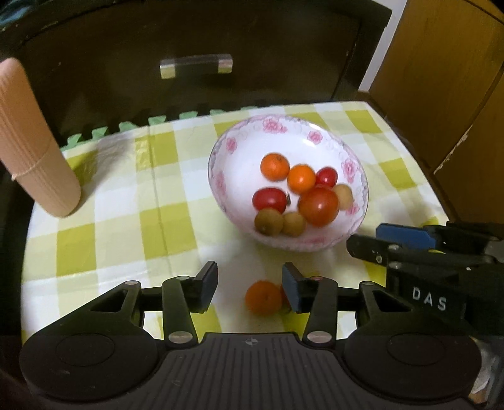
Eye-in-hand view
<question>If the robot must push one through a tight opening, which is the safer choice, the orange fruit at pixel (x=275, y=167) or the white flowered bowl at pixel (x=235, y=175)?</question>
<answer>the orange fruit</answer>
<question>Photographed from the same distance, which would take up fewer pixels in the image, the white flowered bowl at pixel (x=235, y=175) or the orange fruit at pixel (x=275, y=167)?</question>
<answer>the orange fruit</answer>
